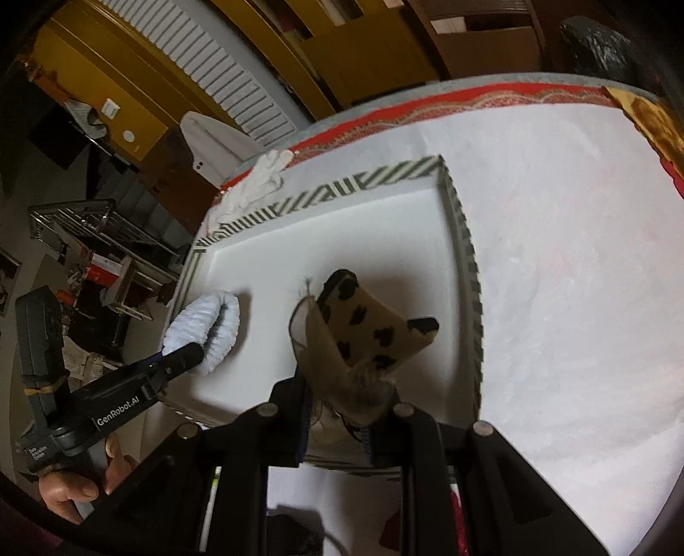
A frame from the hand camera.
the point at (356, 93) camera range: 65.3 centimetres.
the scrunchie at pixel (205, 327) observed depth: 20.3 centimetres.
the point at (506, 415) vs the point at (356, 230) closest: The point at (506, 415).
